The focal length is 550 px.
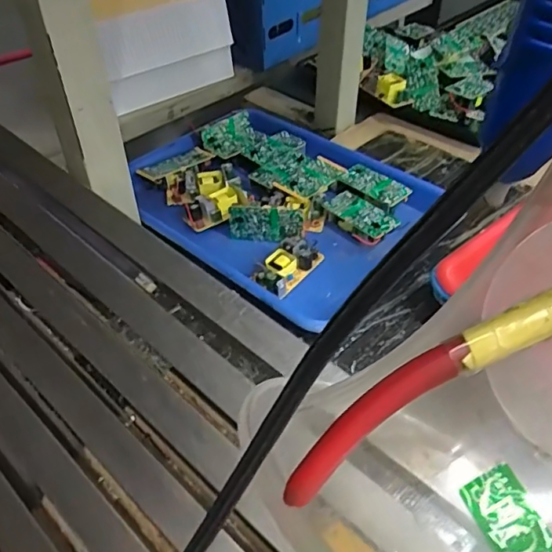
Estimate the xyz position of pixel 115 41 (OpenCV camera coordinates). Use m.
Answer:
(-0.213, -0.312, 0.724)

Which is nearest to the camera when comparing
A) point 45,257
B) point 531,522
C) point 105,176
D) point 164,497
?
point 531,522

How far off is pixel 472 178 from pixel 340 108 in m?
0.647

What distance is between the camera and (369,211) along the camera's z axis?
564 mm

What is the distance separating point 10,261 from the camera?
439mm

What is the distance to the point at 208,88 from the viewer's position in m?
0.850

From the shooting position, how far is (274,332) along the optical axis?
33.7cm

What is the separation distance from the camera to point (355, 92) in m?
0.716

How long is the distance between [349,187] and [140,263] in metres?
0.294

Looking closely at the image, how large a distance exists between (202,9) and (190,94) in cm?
12.2

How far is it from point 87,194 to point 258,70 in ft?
1.788

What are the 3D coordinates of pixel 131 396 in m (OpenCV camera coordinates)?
(-0.089, 0.074, 0.336)

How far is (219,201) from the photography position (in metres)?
0.576

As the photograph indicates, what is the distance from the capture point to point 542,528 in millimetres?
136

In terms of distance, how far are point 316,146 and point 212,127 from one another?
13.0 centimetres

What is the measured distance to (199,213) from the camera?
569mm

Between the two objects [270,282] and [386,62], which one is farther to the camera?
[386,62]

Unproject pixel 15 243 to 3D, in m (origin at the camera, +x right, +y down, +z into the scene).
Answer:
(-0.212, -0.026, 0.442)

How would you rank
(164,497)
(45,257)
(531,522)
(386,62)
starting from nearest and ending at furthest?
(531,522)
(164,497)
(45,257)
(386,62)

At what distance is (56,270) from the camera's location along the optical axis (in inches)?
16.80

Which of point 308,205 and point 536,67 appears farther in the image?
point 308,205

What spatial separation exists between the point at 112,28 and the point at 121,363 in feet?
1.786

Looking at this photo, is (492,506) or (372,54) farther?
(372,54)
